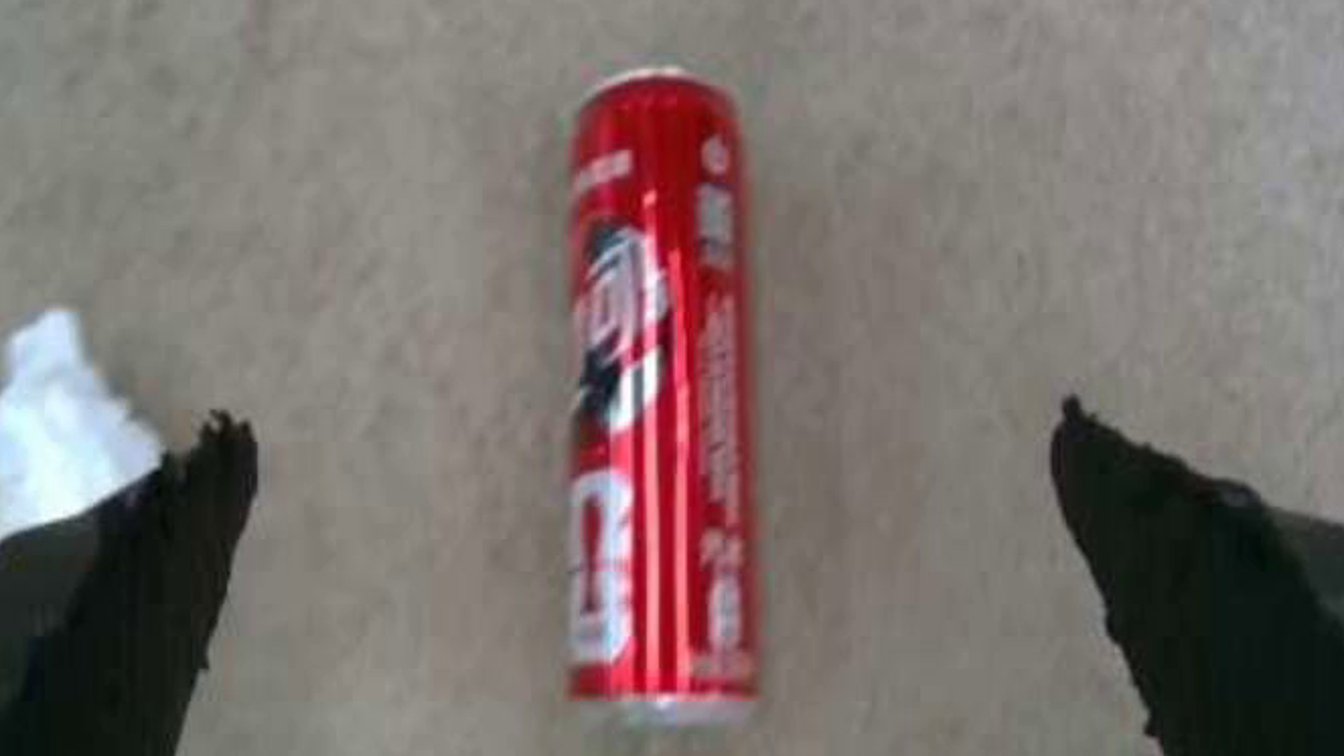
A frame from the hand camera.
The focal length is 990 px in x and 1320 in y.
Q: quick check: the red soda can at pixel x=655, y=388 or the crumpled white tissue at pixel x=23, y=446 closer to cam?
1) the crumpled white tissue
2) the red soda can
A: 2
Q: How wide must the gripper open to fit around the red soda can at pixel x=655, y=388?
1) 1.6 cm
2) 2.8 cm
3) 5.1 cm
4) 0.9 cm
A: 3
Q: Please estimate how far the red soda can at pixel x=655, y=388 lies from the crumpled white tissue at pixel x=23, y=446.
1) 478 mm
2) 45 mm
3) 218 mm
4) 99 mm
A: 3
